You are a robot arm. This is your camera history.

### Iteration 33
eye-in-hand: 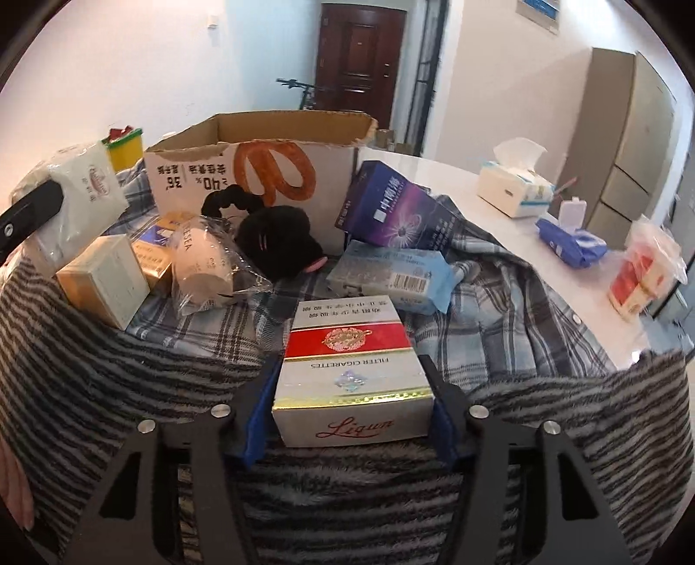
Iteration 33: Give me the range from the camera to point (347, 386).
Approximately 8.9 cm.
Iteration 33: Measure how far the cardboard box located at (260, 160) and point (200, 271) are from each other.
Approximately 9.0 cm.

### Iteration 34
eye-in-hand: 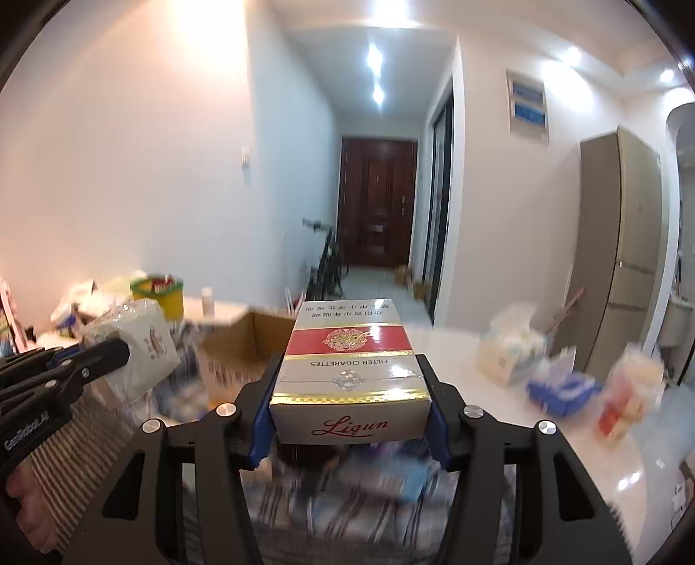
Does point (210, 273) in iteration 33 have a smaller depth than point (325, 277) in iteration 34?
Yes.
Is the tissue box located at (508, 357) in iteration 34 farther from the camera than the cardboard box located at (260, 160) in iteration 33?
Yes.
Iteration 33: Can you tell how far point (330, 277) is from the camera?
Approximately 17.7 cm.
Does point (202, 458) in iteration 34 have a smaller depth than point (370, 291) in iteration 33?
Yes.
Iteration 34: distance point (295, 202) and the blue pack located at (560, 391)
Approximately 231.3 cm.
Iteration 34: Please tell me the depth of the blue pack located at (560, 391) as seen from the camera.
Approximately 30.3 cm.
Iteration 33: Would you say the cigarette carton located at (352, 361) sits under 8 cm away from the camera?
No.
